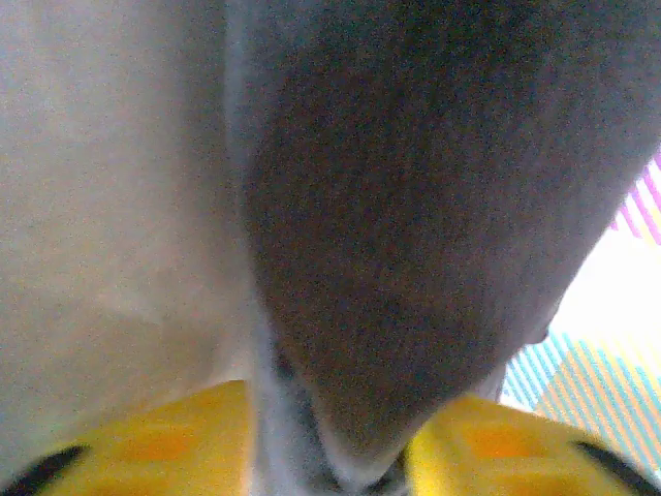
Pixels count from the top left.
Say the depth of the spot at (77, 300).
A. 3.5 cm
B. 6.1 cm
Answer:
B.
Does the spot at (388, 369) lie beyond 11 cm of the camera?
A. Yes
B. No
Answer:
B.
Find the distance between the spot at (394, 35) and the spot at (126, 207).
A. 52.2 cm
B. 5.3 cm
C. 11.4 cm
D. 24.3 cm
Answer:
B.
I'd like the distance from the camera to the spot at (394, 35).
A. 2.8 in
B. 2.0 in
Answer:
A.
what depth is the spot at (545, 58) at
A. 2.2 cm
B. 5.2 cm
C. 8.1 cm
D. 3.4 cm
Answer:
C.
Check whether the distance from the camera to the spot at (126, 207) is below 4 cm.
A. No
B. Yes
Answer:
A.
